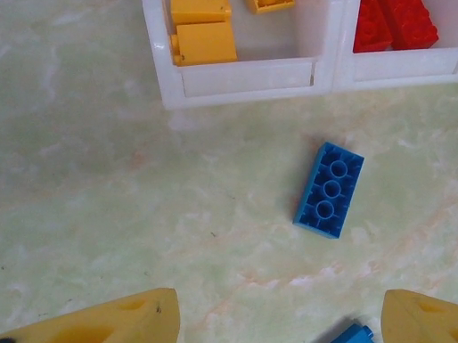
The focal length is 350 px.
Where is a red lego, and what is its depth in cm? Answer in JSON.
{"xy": [413, 30], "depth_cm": 29.0}
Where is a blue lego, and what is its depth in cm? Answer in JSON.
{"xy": [331, 186], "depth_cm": 25.9}
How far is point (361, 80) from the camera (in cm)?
26.1
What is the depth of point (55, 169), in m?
0.244
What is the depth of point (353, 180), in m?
0.260
